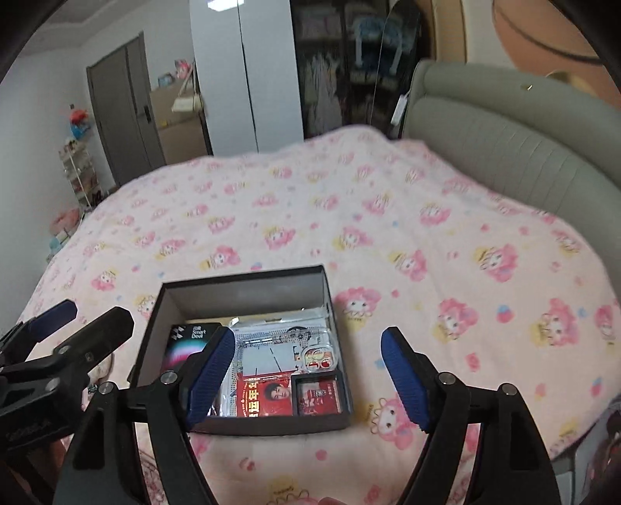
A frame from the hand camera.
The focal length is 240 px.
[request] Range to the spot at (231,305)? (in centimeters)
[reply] 43.1
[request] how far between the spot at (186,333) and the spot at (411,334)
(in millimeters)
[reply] 396
